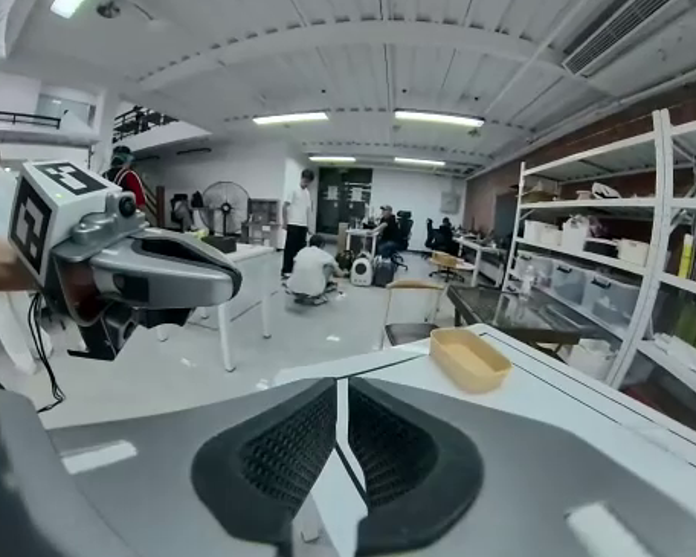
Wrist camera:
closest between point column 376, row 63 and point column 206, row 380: point column 206, row 380
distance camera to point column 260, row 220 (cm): 513
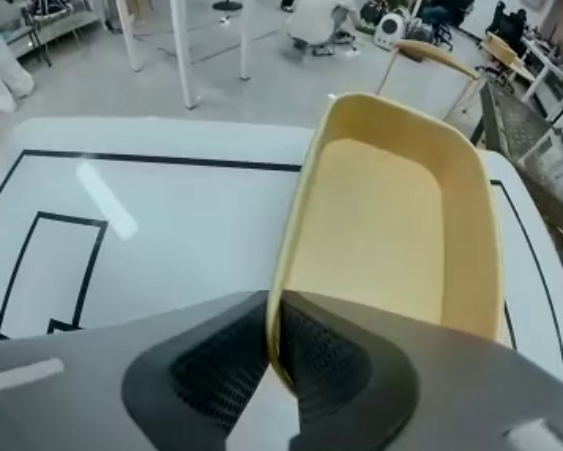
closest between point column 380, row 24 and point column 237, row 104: point column 237, row 104
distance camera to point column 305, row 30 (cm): 158
